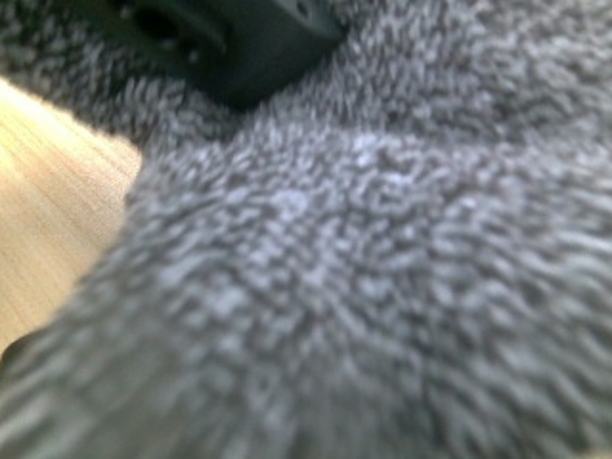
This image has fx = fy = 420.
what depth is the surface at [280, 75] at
around 6.7 cm
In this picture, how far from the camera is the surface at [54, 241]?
around 11.5 cm
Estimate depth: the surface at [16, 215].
around 12.0 cm
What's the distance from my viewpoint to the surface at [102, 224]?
around 11.8 cm
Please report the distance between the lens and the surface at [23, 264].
around 11.2 cm
